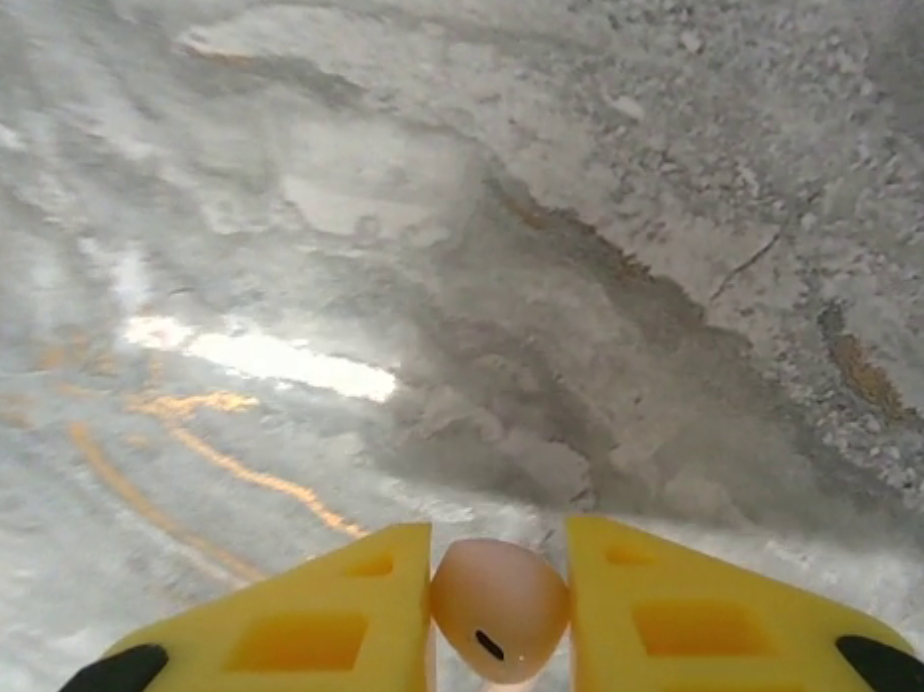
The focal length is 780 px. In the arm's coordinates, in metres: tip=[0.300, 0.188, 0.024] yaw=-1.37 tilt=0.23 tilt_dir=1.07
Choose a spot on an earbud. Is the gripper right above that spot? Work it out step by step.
Earbud: at (498, 599)
Where the gripper would land: (499, 557)
Offset right in the picture ≈ 0.002 m
Offset up in the picture ≈ 0.003 m
Picture right, in the arm's axes = (cos(yaw), sin(yaw)) = (cos(-1.37), sin(-1.37)) = (0.199, -0.980)
Picture up, in the arm's axes = (-sin(yaw), cos(yaw)) = (0.980, 0.199)
Move = offset right * picture right + offset up * picture up = 0.002 * (0.199, -0.980) + 0.003 * (0.980, 0.199) = (0.003, -0.001) m
New position = tip + move = (0.300, 0.188) + (0.003, -0.001) = (0.303, 0.187) m
Length of the move = sqrt(0.003^2 + (-0.001)^2) = 0.003 m
Lined up (within 0.02 m)? 0.003 < 0.02, so yes
